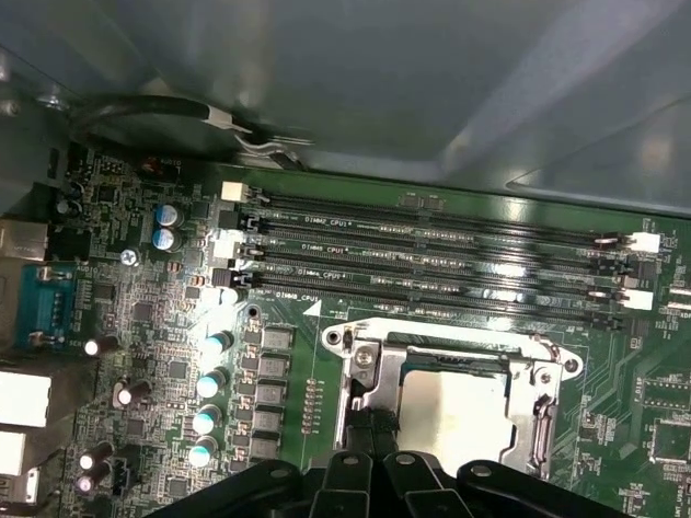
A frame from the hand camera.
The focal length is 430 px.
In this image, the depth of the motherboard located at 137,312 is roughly 6.7 inches.
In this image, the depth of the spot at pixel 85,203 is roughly 6.7 inches.
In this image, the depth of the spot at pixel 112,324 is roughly 6.7 inches.
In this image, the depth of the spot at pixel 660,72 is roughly 2.7 inches.
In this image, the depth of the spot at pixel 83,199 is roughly 6.7 inches.
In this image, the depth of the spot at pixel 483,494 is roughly 4.0 inches.
